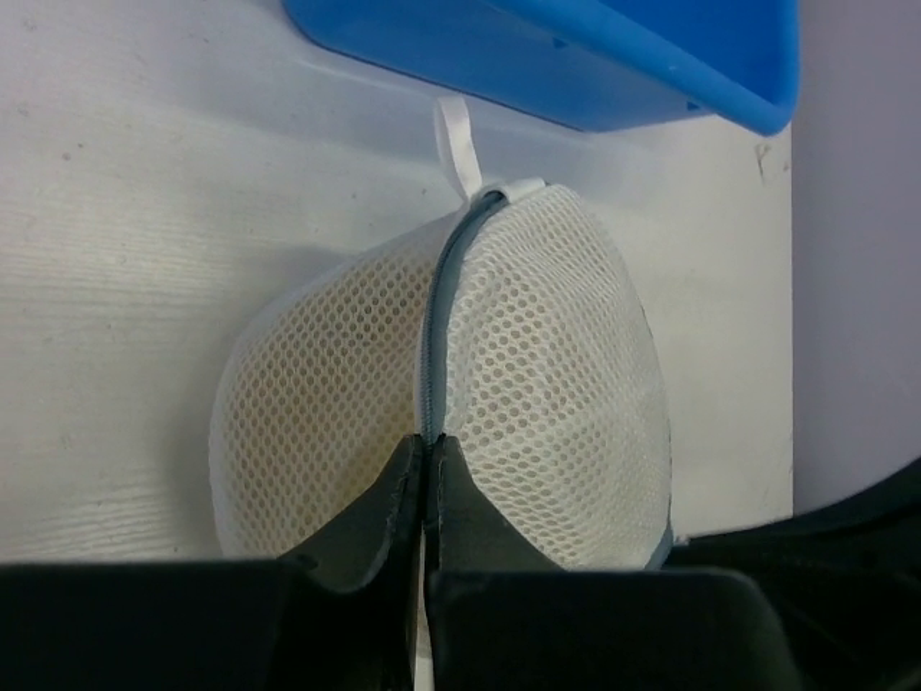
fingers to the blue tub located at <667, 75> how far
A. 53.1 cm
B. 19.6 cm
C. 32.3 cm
B.
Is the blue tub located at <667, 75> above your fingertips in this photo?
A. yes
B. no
A.
